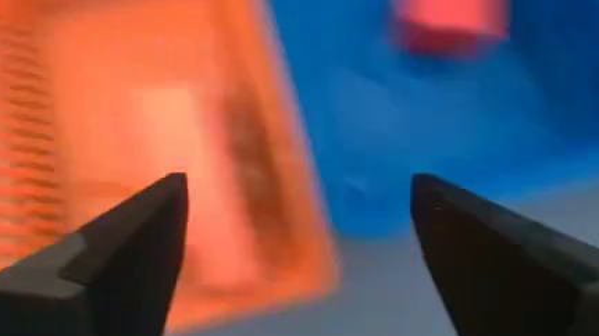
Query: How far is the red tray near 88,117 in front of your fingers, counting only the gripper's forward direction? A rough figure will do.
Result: 0.09 m.
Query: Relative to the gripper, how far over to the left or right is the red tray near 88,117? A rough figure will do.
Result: Left: 0.09 m.
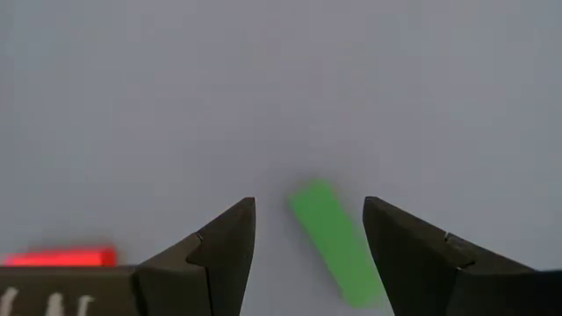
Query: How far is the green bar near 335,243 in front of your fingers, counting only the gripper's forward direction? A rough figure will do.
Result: 0.04 m.
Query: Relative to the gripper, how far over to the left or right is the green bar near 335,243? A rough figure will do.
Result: Right: 0.02 m.
